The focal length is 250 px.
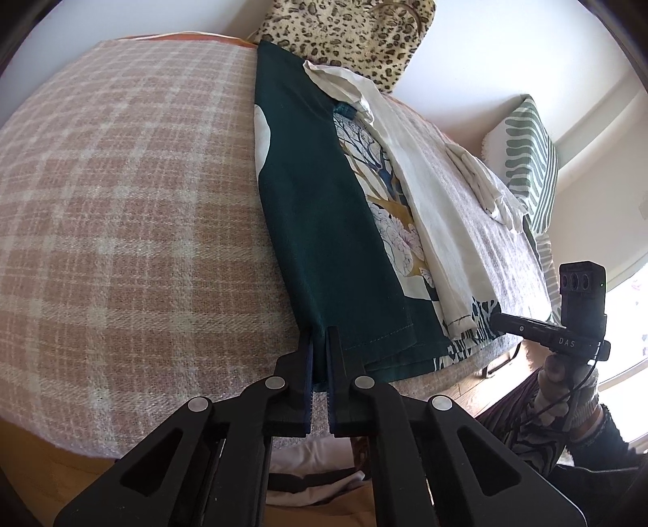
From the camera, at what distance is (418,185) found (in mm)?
272

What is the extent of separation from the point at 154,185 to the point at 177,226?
0.038 m

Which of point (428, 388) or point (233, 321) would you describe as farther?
point (428, 388)

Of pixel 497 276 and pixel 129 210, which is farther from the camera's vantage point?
pixel 497 276

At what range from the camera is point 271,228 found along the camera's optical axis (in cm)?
14.3

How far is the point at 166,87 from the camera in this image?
171mm

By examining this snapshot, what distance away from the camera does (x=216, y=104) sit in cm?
18.7

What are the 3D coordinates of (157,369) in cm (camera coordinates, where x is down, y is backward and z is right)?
(4.5, -8.8, -7.3)

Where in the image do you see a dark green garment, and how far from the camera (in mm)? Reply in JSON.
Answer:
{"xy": [324, 211], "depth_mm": 166}

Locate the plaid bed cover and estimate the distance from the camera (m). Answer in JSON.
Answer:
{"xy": [121, 202], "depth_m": 0.110}

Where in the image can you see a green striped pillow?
[531,154]

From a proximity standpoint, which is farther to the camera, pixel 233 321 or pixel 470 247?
pixel 470 247

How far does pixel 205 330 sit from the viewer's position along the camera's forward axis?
0.352 feet

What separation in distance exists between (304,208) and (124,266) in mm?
116

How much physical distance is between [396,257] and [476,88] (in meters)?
0.849

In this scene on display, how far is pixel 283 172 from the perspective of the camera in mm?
167

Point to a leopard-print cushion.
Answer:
(352, 32)

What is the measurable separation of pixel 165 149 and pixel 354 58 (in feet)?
1.672

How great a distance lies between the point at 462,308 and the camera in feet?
0.592

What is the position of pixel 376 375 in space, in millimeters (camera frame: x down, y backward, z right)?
(61, -131, 33)

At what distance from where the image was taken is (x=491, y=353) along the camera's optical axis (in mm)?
212
